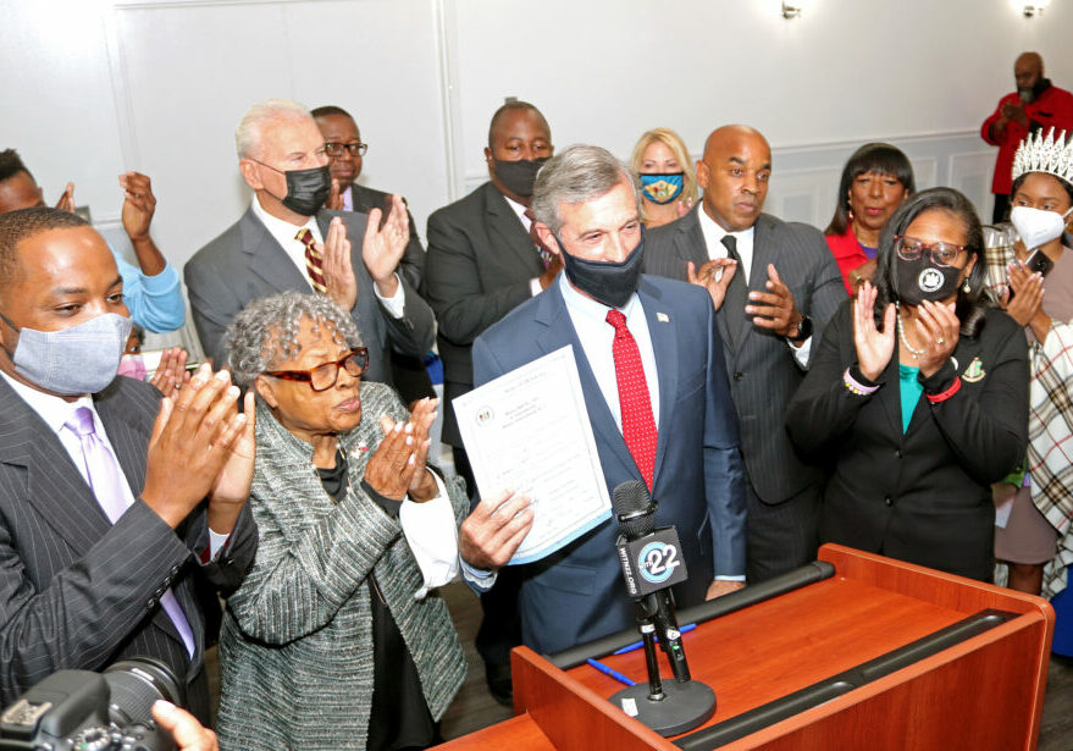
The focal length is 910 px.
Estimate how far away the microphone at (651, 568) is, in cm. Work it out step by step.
Edge pixels: (633, 480), (680, 682)
Physical size parallel to the image plane ≈ 33.4 cm
Size in the image = sqrt((680 - 633)^2 + (682 - 480)^2) = 207 px
Distance = focal length * physical size / size in the image = 910 * 33.4 / 207 = 146.8 cm
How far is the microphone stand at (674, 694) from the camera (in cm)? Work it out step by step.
Edge pixels: (639, 602), (699, 726)
Physical size parallel to the image plane ≈ 22.8 cm
Size in the image = sqrt((699 - 639)^2 + (726 - 602)^2) = 138 px
Distance = focal length * physical size / size in the image = 910 * 22.8 / 138 = 150.3 cm
